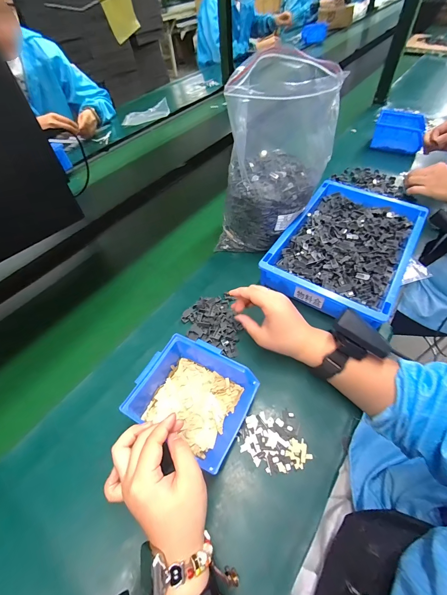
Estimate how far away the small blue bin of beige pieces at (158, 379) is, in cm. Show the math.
Opposite edges: (145, 368), (240, 428)
True size ≈ 15.0 cm
Size in pixels = √((240 − 145)² + (428 − 368)²) = 112 px
Focal length ≈ 270 px
Depth = focal length × true size ÷ size in pixels = 270 × 15.0 ÷ 112 = 36.2 cm
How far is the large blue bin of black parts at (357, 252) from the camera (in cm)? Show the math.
Opposite edges: (259, 261), (394, 308)
True size ≈ 27.6 cm
Size in pixels = √((394 − 259)² + (308 − 261)²) = 143 px
Depth = focal length × true size ÷ size in pixels = 270 × 27.6 ÷ 143 = 52.1 cm
